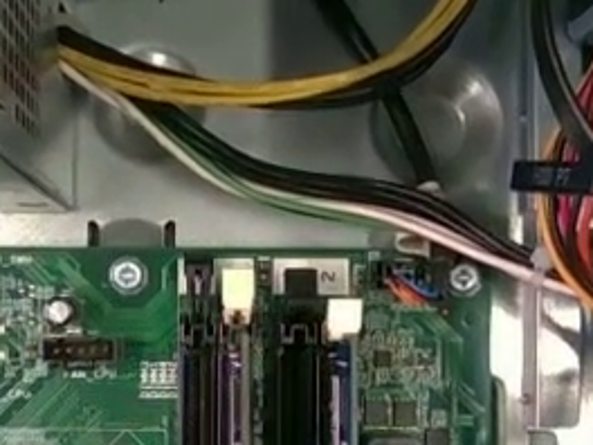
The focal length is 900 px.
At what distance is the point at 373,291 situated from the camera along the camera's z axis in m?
0.194

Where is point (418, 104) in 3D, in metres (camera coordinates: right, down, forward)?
(0.027, -0.026, 0.208)

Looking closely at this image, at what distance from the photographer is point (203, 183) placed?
202 mm

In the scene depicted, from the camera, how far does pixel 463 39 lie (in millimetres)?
211

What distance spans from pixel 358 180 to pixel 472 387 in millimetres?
51

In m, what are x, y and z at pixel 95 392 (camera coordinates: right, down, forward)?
(-0.043, 0.036, 0.187)

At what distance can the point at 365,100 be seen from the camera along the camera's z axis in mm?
177

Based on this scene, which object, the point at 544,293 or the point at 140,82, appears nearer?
the point at 140,82

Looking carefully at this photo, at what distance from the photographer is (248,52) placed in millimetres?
208

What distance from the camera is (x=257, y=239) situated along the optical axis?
19.9 cm

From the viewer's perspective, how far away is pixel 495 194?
0.205 meters

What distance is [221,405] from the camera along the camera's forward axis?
0.593 feet

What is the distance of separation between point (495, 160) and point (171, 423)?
0.092m

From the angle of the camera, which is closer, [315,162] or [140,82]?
[140,82]

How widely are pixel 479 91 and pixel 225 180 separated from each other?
0.204ft

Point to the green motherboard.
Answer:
(131, 376)

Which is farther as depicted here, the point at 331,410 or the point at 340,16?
the point at 340,16

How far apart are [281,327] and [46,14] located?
7.7 cm
